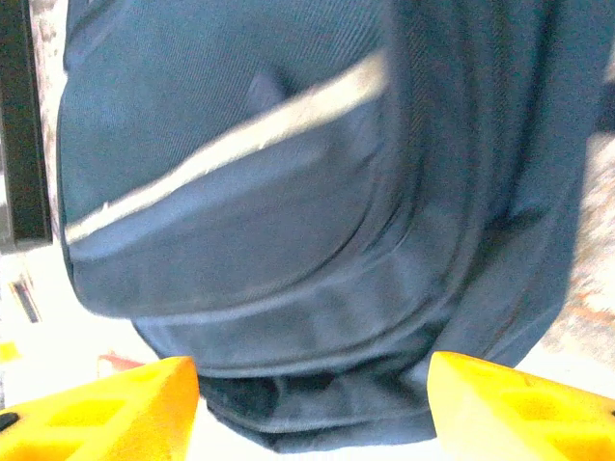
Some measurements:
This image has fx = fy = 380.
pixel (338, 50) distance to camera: 4.5 inches
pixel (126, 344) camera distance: 16.3 inches
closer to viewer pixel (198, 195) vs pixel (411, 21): pixel (411, 21)
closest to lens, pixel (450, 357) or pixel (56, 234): pixel (450, 357)
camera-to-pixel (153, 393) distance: 2.8 inches
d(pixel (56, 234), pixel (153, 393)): 20.5 inches
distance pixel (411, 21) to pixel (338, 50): 0.9 inches
